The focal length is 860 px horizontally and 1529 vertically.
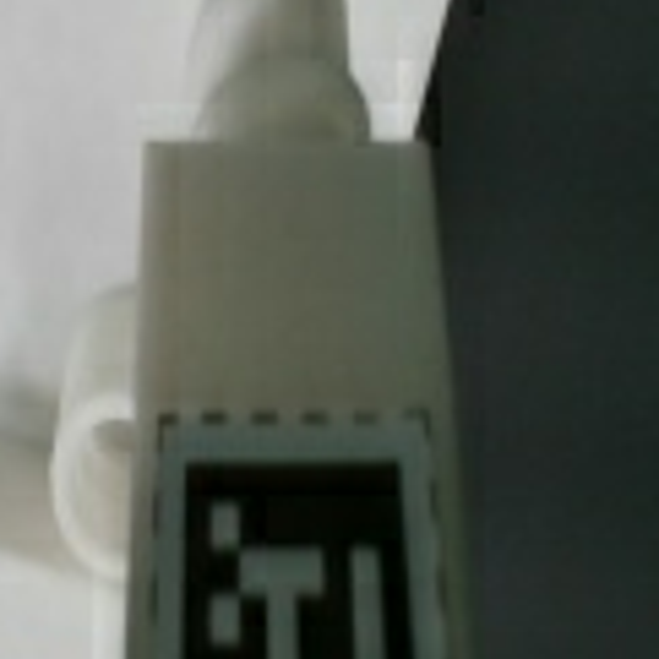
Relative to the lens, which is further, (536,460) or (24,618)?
(536,460)

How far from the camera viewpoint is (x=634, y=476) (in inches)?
9.94

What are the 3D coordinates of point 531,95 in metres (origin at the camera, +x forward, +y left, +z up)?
(0.209, -0.047, 0.031)

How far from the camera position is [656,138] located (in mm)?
217

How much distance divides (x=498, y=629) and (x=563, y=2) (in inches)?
4.44

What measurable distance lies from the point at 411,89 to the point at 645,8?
6.4cm

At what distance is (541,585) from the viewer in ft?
0.864

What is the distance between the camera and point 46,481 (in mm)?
210

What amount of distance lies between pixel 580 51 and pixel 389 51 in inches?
2.21

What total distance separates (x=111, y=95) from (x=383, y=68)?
64 mm

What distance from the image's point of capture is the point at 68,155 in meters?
0.198

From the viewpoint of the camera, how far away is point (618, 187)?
22.1 centimetres

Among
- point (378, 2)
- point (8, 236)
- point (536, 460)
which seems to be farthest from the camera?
point (536, 460)

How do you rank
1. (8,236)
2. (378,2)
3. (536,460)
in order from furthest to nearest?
(536,460)
(8,236)
(378,2)

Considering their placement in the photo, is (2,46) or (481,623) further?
(481,623)

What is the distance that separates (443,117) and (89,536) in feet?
0.331

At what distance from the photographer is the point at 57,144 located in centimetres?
19.6

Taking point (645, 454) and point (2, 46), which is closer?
point (2, 46)

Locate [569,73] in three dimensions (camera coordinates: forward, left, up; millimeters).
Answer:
(209, -55, 33)

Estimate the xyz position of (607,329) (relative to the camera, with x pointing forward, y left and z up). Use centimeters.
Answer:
(23.4, -7.2, 0.0)

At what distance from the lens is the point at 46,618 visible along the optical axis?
0.203 m

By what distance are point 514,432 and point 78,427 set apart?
120 millimetres

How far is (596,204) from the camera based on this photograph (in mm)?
221
